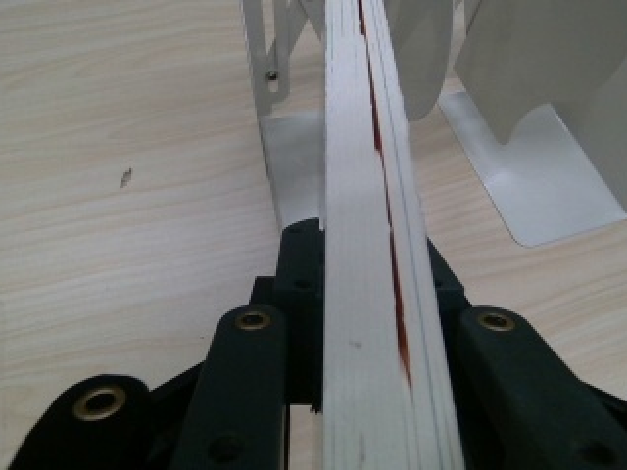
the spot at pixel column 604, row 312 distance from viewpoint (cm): 25.6
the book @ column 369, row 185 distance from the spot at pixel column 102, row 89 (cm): 31.1
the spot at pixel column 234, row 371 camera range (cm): 6.3
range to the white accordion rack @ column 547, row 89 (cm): 23.4
